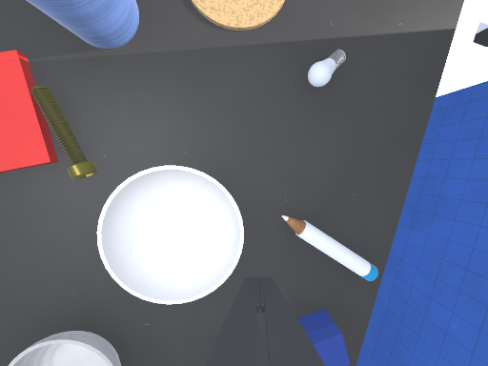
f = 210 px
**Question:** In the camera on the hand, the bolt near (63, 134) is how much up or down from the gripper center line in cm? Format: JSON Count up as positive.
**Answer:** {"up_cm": 5.7}

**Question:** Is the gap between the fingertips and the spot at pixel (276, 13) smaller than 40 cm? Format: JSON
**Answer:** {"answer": true}

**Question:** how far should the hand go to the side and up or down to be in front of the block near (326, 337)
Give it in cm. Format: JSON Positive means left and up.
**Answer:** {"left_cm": -6.4, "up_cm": -10.5}

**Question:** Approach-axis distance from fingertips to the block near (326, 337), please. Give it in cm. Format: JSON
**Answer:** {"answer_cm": 2.4}

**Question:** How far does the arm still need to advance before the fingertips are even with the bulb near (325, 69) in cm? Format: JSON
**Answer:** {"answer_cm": 11.8}

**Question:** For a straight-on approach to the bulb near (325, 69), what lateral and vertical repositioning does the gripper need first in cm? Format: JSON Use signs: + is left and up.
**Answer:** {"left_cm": -6.0, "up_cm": 10.3}

